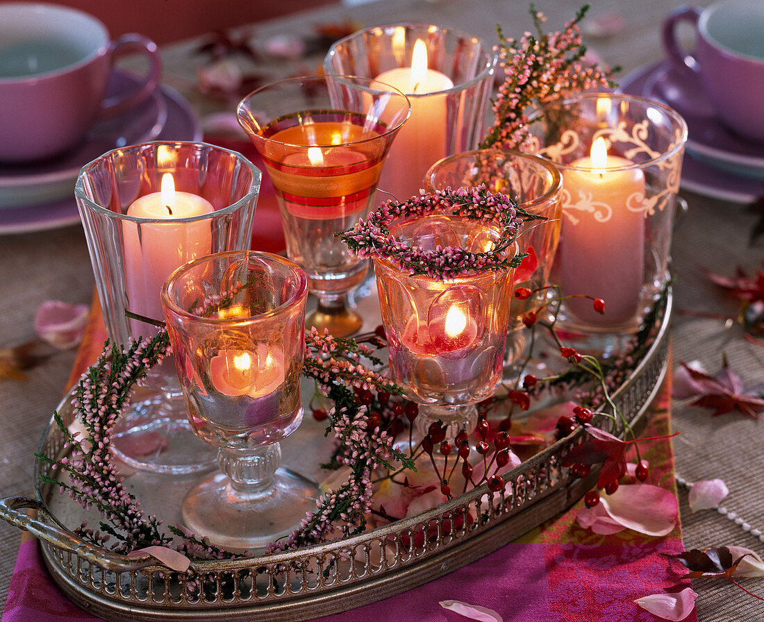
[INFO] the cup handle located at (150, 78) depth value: 81.8 cm
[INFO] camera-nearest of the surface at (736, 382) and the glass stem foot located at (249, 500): The glass stem foot located at (249, 500)
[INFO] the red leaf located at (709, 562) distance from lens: 54.5 cm
